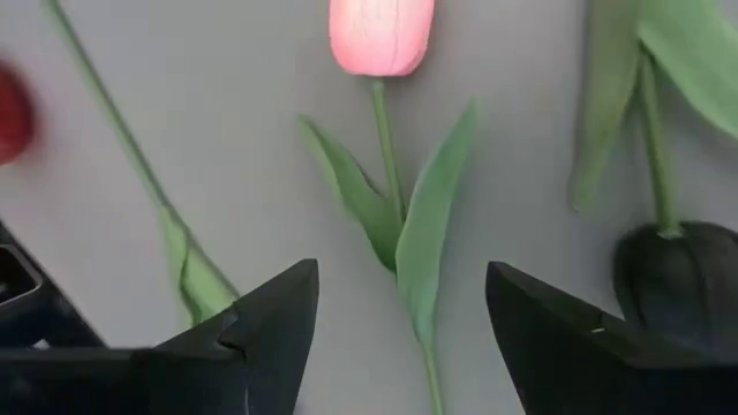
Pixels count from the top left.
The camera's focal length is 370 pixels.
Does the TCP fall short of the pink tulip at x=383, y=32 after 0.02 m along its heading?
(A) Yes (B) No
(A)
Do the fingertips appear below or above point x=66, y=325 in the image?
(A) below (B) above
(B)
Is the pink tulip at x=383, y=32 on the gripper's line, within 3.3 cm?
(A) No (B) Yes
(A)
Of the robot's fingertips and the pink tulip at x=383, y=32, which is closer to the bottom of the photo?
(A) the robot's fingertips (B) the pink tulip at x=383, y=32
(A)
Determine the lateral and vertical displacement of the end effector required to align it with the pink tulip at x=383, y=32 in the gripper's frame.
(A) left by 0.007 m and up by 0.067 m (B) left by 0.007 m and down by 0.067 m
(A)
